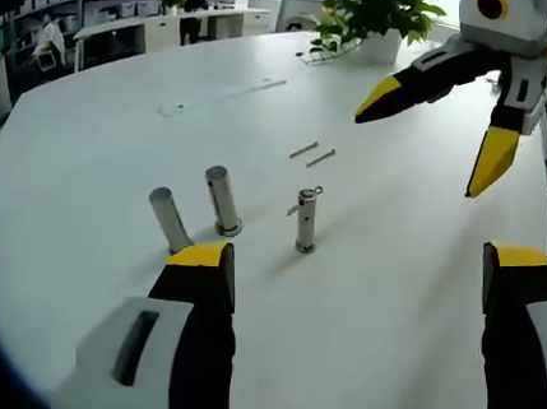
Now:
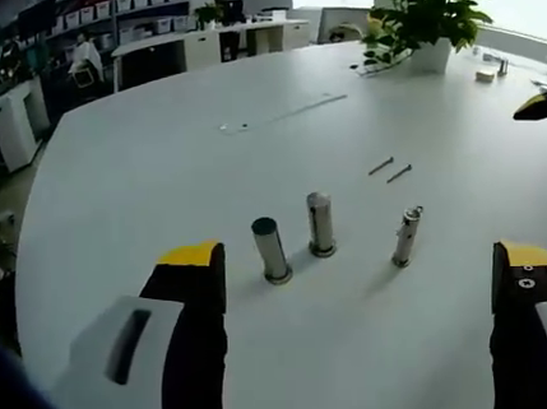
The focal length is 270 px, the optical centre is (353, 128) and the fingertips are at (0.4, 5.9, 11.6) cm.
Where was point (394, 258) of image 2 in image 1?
[298, 242]
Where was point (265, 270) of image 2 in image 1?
[169, 245]
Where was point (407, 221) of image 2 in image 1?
[302, 201]
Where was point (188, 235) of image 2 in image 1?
[122, 212]
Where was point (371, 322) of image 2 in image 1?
[267, 307]
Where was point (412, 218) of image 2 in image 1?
[307, 199]
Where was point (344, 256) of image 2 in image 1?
[248, 236]
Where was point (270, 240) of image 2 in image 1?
[168, 211]
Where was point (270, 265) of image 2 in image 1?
[172, 239]
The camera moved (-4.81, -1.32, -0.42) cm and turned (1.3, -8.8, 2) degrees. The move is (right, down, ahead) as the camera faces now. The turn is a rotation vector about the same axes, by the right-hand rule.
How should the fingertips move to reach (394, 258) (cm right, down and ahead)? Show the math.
Same point in image 1: (298, 242)
Lens distortion: too large to triangulate
Estimated depth ≈ 22.5 cm
Right of the camera ≈ 3.7 cm
Down from the camera ≈ 11.8 cm
Offset = (right, down, depth) - fingertips = (3.7, 11.8, 22.5) - (0.4, 5.9, 11.6) = (3.3, 5.9, 10.9) cm
Would the fingertips close on that exact spot? no
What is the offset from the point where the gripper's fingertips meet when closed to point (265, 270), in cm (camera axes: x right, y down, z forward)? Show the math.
Same point in image 1: (169, 245)
Lens distortion: too large to triangulate
Estimated depth ≈ 19.8 cm
Right of the camera ≈ -7.5 cm
Down from the camera ≈ 12.1 cm
Offset = (right, down, depth) - fingertips = (-7.5, 12.1, 19.8) - (0.4, 5.9, 11.6) = (-7.9, 6.2, 8.2) cm
Would the fingertips close on that exact spot? no
